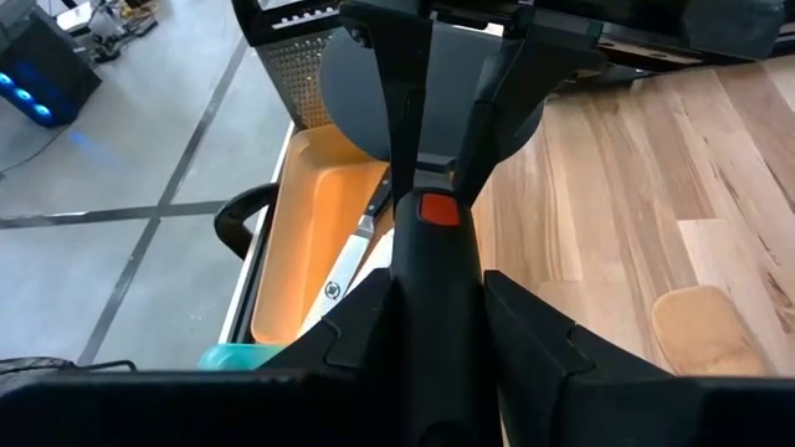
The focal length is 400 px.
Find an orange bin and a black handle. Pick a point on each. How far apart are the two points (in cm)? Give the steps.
Orange bin: at (332, 173), depth ~ 52.0 cm
Black handle: at (257, 198), depth ~ 47.9 cm
Difference across the image ~ 8.9 cm
Depth difference = 52.0 - 47.9 = 4.1 cm
Straight-line distance = sqrt(difference across the image**2 + depth difference**2) = sqrt(8.9**2 + 4.1**2) = 9.8 cm
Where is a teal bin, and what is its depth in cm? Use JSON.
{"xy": [230, 355], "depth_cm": 34.5}
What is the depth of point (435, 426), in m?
0.07
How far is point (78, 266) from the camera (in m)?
1.83
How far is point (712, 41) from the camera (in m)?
0.12
